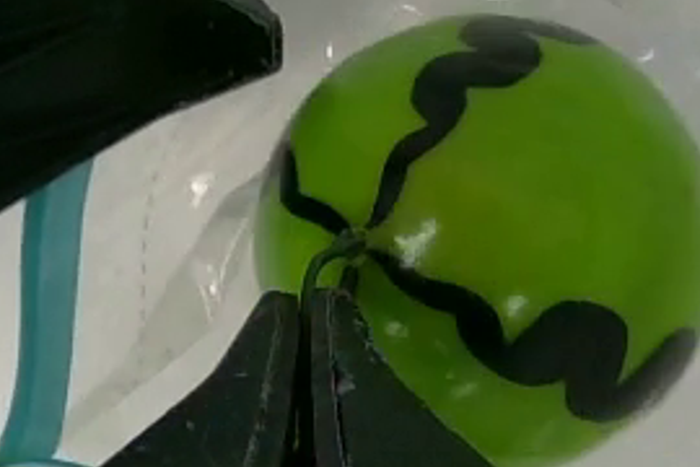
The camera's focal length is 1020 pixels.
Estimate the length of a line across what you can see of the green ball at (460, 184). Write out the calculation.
True size ≈ 7.5 cm
Edges: (325, 79), (686, 359)
Apparent size = √((686 − 325)² + (359 − 79)²) = 457 px
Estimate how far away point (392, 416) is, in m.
0.096
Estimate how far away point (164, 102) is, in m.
0.190
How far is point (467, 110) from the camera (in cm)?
15.7
